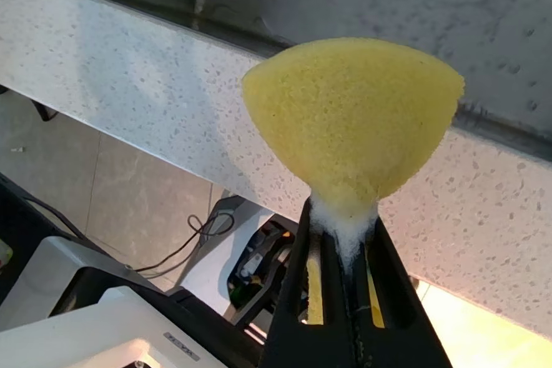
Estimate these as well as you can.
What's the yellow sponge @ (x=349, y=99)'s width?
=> roughly 4.3 cm
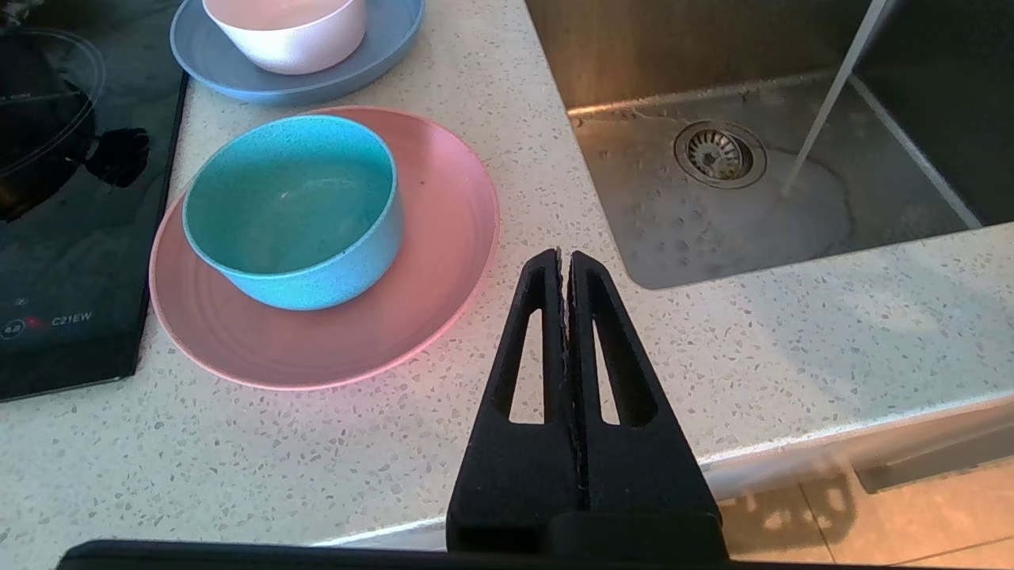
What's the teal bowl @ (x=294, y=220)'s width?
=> roughly 11.5 cm
